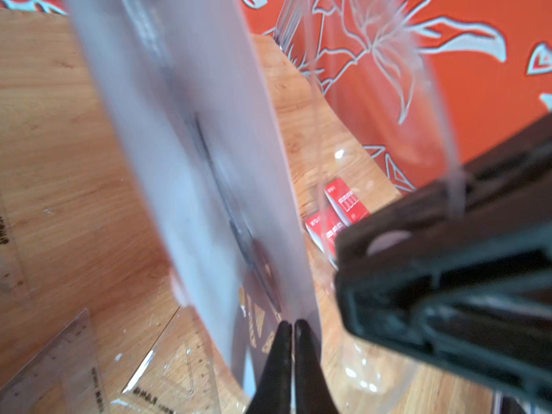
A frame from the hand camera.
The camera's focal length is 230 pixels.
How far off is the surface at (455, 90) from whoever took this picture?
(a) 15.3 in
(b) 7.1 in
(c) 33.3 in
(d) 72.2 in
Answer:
(a)
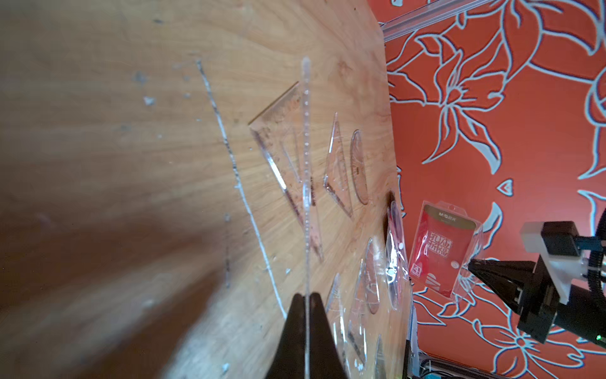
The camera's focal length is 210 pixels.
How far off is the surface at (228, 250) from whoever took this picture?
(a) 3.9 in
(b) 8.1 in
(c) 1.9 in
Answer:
(a)
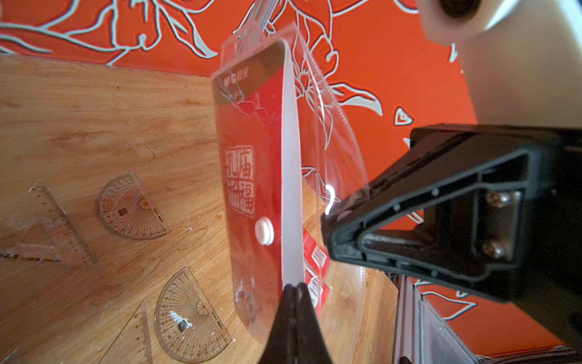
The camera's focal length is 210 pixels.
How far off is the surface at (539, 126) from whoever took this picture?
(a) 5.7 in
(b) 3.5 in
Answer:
(b)
